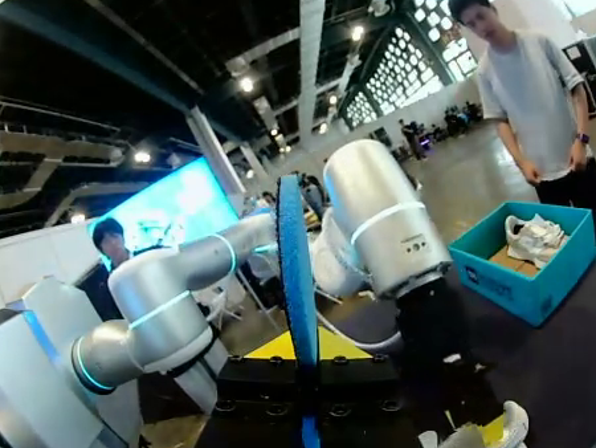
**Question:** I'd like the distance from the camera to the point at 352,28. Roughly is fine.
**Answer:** 585 cm.

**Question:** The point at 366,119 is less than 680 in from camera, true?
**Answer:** Yes.

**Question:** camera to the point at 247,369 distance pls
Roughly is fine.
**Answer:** 8 cm.

